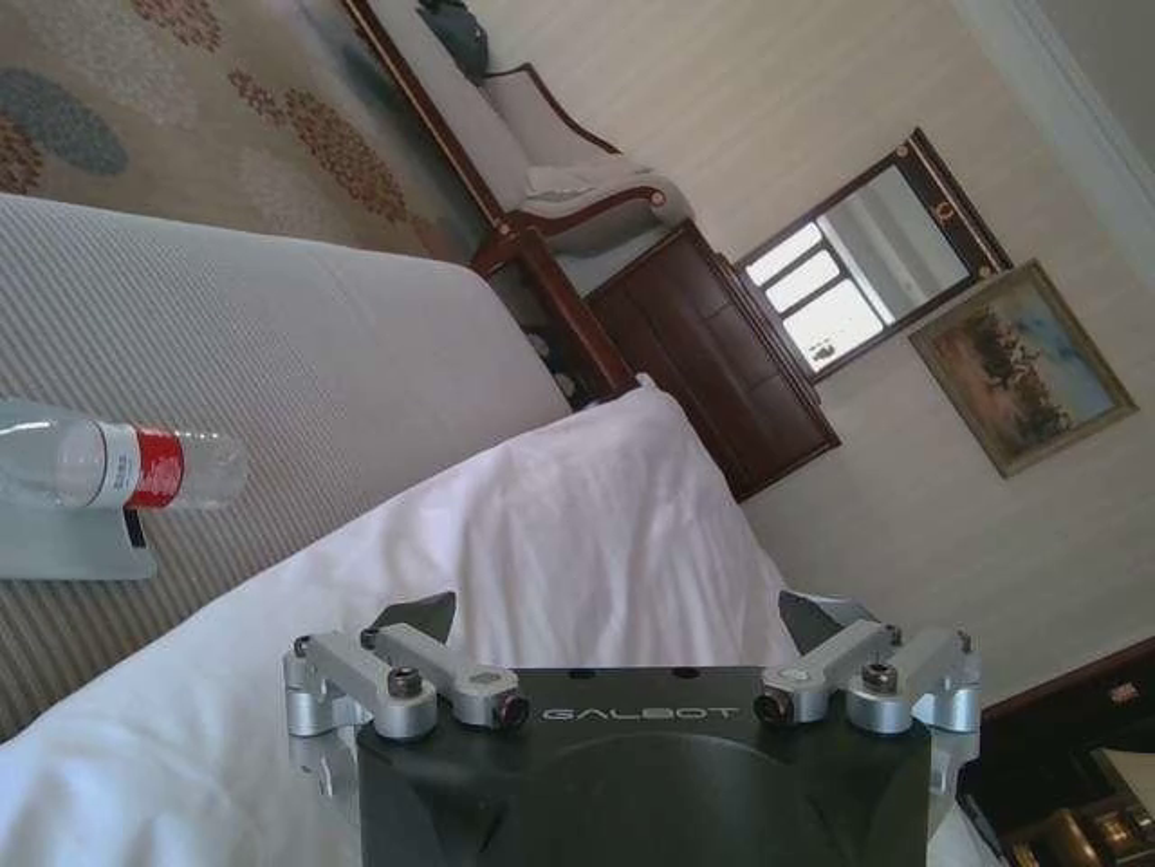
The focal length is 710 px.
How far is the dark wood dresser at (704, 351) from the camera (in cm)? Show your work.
Actual span ≈ 112.8 cm
Edge pixels: (641, 259), (787, 472)
Span in pixels = √((787 - 641)² + (472 - 259)²) = 258 px
Depth = focal length × actual span / span in pixels = 710 × 112.8 / 258 = 310.4 cm
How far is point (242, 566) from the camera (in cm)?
60.8
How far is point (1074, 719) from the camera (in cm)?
321.2
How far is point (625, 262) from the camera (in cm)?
335.7
